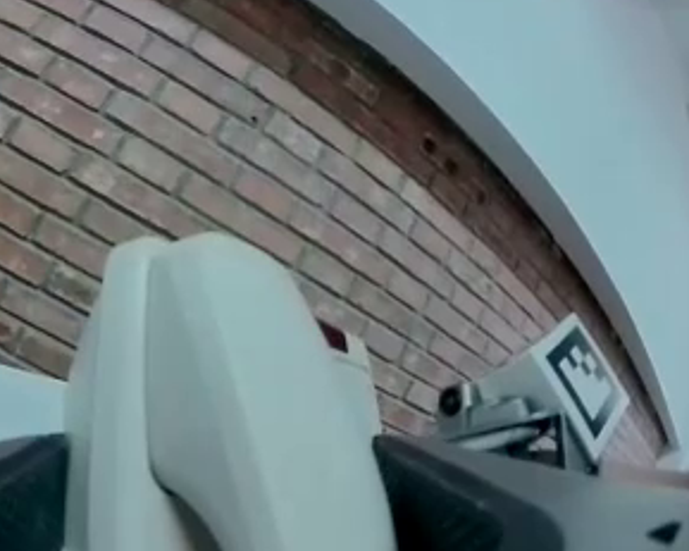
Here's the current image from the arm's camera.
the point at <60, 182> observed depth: 0.410 meters.
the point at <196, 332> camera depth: 0.062 meters.
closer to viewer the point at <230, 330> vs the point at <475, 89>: The point at <230, 330>.
